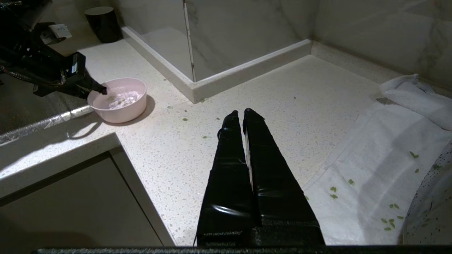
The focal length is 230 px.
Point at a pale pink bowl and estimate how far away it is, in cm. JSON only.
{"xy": [124, 114], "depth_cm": 45.5}
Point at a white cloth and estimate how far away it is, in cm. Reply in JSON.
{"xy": [371, 159], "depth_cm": 39.1}
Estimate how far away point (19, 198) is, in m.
0.439
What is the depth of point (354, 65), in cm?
60.2
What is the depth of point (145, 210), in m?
0.676
